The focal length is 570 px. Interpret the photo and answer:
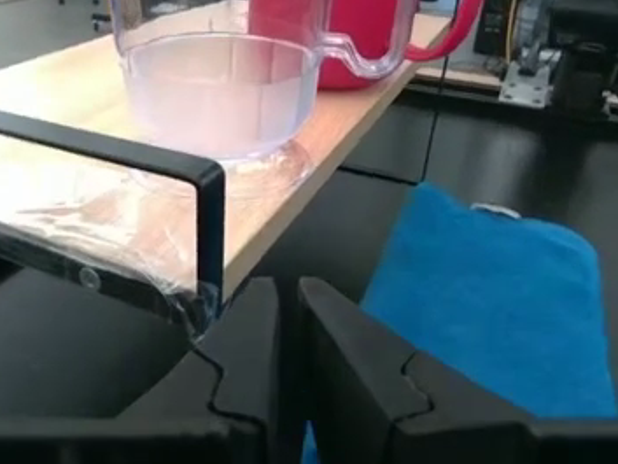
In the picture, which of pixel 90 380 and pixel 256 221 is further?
pixel 90 380

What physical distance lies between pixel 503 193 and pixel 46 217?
0.44 metres

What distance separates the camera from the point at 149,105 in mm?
168

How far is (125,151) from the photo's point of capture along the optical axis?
0.13 meters

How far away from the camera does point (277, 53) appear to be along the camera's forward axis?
0.16 metres

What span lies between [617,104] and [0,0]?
5406 millimetres

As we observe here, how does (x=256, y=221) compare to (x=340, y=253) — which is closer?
(x=256, y=221)

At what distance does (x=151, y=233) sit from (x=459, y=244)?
0.32 meters

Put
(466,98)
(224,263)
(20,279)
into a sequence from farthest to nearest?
(466,98), (20,279), (224,263)

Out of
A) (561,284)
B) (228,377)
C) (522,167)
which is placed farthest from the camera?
(522,167)

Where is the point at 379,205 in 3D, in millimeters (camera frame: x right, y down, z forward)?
(58, -23, 493)

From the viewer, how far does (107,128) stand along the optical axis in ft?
0.76

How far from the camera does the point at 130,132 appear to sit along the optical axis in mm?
229

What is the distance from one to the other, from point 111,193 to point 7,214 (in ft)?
0.11

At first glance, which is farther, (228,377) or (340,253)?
(340,253)

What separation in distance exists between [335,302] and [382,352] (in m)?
0.02

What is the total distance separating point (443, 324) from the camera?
1.172 feet

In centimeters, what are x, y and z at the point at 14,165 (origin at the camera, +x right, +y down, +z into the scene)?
(-10.7, -2.4, 19.3)

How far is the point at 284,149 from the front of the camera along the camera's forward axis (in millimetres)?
214

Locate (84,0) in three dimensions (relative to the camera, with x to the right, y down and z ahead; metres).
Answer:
(-2.037, -2.107, 4.854)

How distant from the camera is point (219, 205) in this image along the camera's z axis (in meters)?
0.13

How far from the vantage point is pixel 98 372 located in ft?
1.01

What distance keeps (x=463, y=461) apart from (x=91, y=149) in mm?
113
